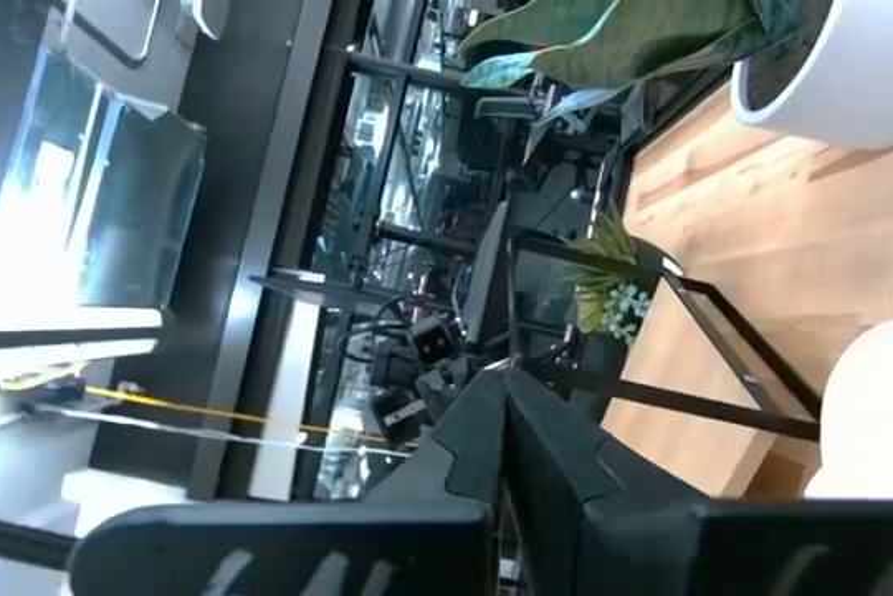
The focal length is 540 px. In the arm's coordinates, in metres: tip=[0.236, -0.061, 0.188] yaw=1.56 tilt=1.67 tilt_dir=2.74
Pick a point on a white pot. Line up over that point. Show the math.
White pot: pixel (883, 75)
Where the gripper would land: right of the picture
Gap right in the picture: about 0.179 m (measured in the arm's xy plane; from this camera angle, the point appears left of the landing spot)
Gap up in the picture: about 0.142 m
Picture right, in the arm's axes = (cos(yaw), sin(yaw)) = (cos(1.56), sin(1.56)) = (0.011, 1.000)
Picture up, in the arm's axes = (-sin(yaw), cos(yaw)) = (-1.000, 0.011)
Move = gap right * picture right + gap up * picture up = 0.179 * (0.011, 1.000) + 0.142 * (-1.000, 0.011) = (-0.140, 0.181) m
Goal = tip + move = (0.236, -0.061) + (-0.140, 0.181) = (0.096, 0.120) m
Length of the move = sqrt((-0.140)^2 + 0.181^2) = 0.229 m
Lined up before the move (within 0.02 m)? 0.229 >= 0.02, so no
